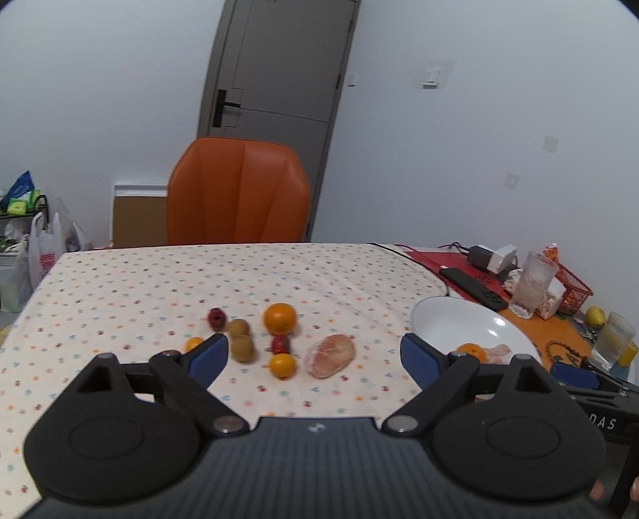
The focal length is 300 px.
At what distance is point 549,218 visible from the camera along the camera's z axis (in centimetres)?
72.1

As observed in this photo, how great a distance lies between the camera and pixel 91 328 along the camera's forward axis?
0.882 feet

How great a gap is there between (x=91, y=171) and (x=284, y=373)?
1.843 meters

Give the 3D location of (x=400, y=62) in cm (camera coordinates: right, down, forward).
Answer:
(44.8, -108.5, 125.7)

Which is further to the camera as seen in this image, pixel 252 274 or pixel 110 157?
pixel 110 157

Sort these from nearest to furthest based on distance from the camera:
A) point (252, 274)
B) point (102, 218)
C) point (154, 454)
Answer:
point (154, 454) → point (252, 274) → point (102, 218)

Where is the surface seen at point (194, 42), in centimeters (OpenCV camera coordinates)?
(-71.7, -132.3, 126.3)

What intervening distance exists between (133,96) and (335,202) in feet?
4.808

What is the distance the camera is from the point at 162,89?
1.338 m

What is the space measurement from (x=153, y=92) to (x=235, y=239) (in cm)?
116.6

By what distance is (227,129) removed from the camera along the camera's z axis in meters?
1.630

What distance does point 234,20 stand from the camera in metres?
1.273

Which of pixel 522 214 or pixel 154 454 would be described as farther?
pixel 522 214

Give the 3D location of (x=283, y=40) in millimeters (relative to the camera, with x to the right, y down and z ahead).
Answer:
(-206, -1426, 1463)

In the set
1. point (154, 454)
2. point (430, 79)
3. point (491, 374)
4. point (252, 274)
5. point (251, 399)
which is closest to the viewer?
point (154, 454)

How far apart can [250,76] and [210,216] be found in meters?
1.132

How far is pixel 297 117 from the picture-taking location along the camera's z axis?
1773 millimetres

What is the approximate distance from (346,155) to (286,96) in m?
0.557

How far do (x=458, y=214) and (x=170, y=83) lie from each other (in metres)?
1.685

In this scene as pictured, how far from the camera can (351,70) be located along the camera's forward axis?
165.6cm

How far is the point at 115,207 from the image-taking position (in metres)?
1.433

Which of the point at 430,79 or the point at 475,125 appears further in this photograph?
the point at 430,79

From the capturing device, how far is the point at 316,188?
2082 mm
